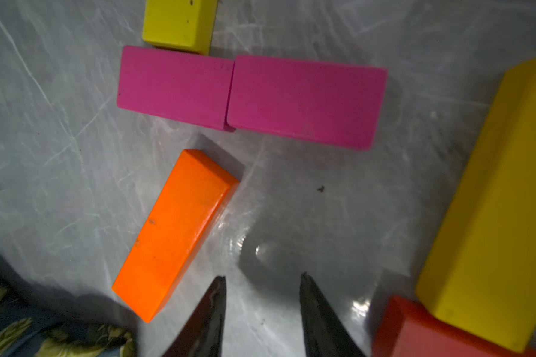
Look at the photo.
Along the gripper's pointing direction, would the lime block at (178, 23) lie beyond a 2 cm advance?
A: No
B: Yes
B: Yes
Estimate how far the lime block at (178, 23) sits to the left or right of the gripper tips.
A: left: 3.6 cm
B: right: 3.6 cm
A: left: 3.6 cm
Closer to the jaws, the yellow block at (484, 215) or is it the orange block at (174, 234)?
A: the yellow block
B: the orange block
B: the orange block
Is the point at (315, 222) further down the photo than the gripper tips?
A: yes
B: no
B: no
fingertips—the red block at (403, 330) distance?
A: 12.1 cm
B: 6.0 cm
B: 6.0 cm
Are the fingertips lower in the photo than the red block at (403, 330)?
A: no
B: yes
A: no
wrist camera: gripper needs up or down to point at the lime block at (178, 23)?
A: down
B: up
B: up
